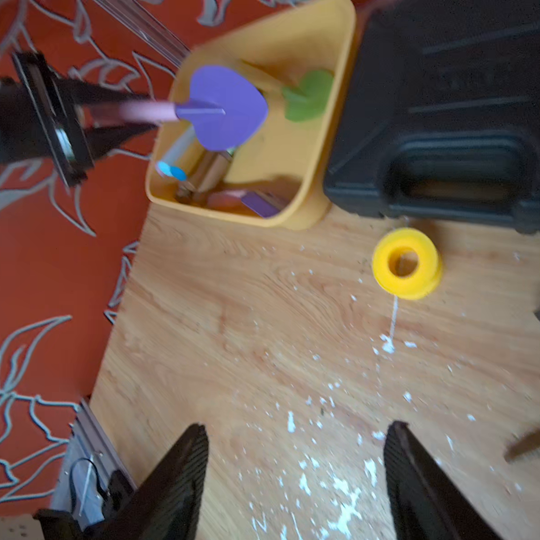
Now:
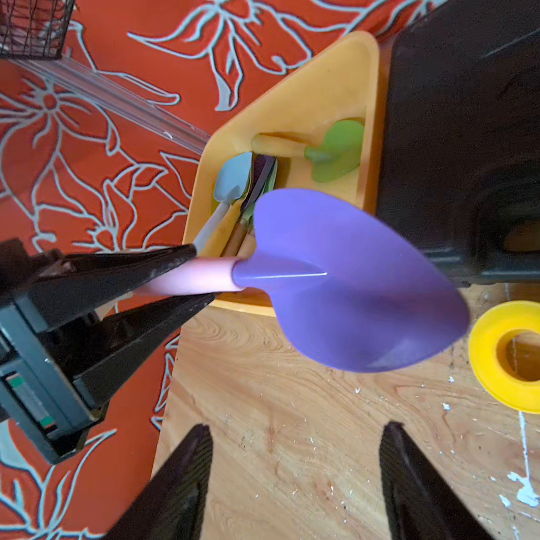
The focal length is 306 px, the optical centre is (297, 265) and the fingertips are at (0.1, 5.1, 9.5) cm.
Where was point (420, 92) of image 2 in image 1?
[377, 65]
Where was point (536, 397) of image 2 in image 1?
[404, 287]
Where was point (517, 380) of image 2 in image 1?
[395, 276]
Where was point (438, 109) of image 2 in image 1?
[386, 83]
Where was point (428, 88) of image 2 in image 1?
[383, 63]
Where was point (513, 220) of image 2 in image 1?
[416, 175]
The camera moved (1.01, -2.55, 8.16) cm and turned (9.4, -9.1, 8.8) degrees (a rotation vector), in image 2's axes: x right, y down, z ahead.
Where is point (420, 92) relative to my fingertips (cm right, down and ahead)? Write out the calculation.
In image 1: (377, 65)
Lens distortion: small, but non-square pixels can throw off triangulation
Estimated depth ≈ 21.9 cm
Right of the camera ≈ 8.8 cm
Down from the camera ≈ -11.5 cm
Offset = (right, down, depth) − fingertips = (8.8, -11.5, 21.9) − (0.1, 5.1, 9.5) = (8.7, -16.6, 12.4) cm
Is that point where the fingertips would close? no
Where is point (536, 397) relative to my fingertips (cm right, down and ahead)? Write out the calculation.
In image 1: (404, 287)
Lens distortion: small
Without the rotation = (404, 287) rotated by (-9.4, 9.1, -8.8) degrees = (472, 320)
Disparity in y = 320 − 397 = -77 px
Pixels from centre = 320 − 265 = 55 px
Depth = (focal length × move down − pixels from centre × move ahead) ÷ disparity = (306 × (-2.55) − 55 × 8.16) ÷ (-77) = (-780.3 − 448.8) ÷ (-77) = -1229.1 ÷ (-77) = 16.0 cm
Right of the camera ≈ 12.5 cm
Down from the camera ≈ 6.4 cm
Offset = (right, down, depth) − fingertips = (12.5, 6.4, 16.0) − (0.1, 5.1, 9.5) = (12.4, 1.3, 6.5) cm
Is that point where the fingertips would close? no
